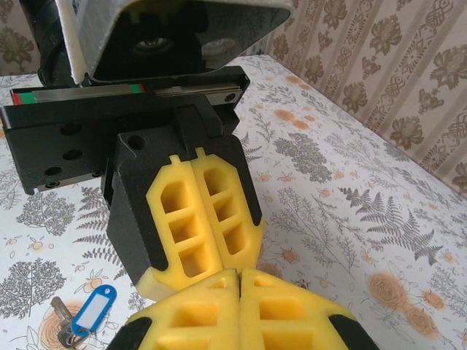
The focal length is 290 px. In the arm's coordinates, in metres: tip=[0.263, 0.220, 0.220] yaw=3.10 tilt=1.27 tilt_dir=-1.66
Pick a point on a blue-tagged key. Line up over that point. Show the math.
Blue-tagged key: at (91, 315)
Where the gripper would land: below the image
Gap right in the image ≈ -0.102 m
Gap up in the image ≈ 0.061 m
Image right, in the arm's axes = (cos(yaw), sin(yaw)) = (cos(3.10), sin(3.10)) = (-0.999, 0.042)
Image up, in the arm's axes = (-sin(yaw), cos(yaw)) = (-0.042, -0.999)
Move = gap right · image right + gap up · image up = -0.102 · (-0.999, 0.042) + 0.061 · (-0.042, -0.999) = (0.099, -0.065) m
New position = tip + move = (0.263, 0.220) + (0.099, -0.065) = (0.362, 0.155) m
Length of the move = √(0.099² + (-0.065)²) = 0.118 m
Lined up already (within 0.02 m)? 0.118 ≥ 0.02, so no
